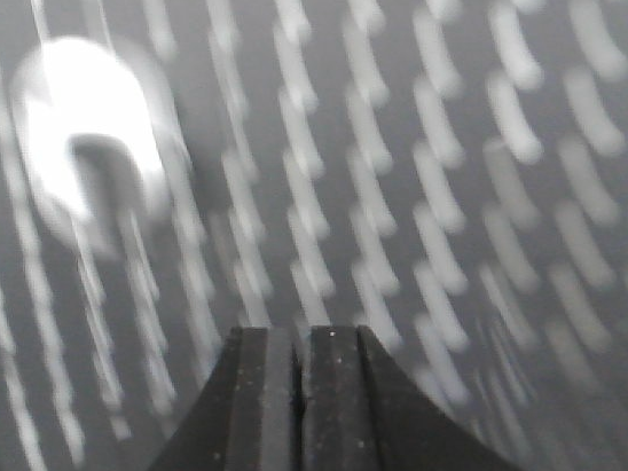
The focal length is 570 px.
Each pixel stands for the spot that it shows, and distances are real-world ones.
Point column 433, row 92 to point column 471, row 281, how far? Tell me briefly. I get 5.2 cm.
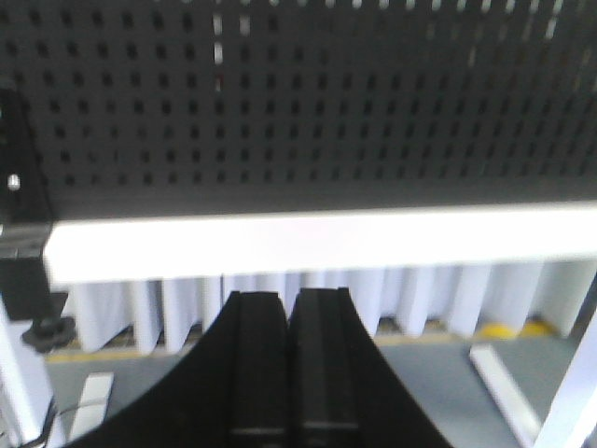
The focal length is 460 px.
Point column 76, row 173 to point column 494, row 364, how far? Tell me briefly. I get 130.3 cm.
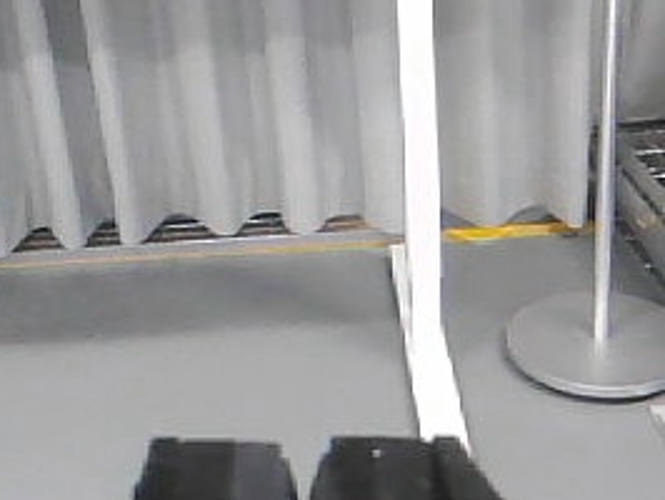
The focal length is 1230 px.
Point column 181, row 481 to point column 318, row 183, how far? Tell me briefly. I get 209.1 cm.
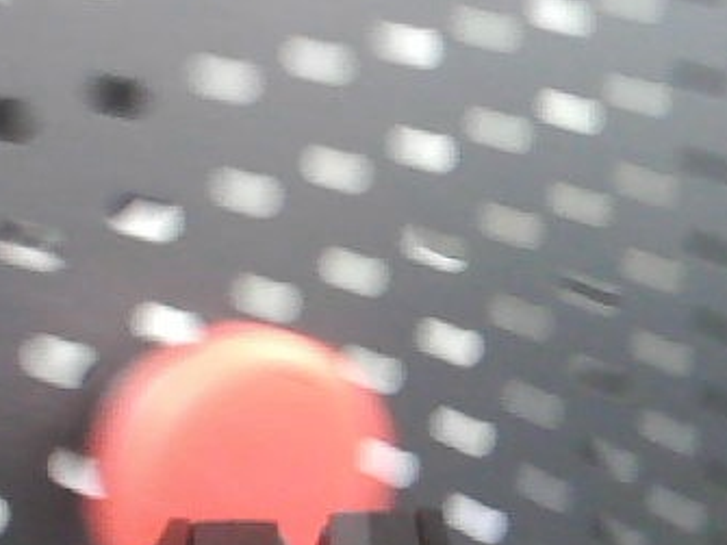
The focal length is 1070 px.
Point column 684, row 452 to point column 220, row 541, how far? Tell me briefly. I get 13.4 cm.
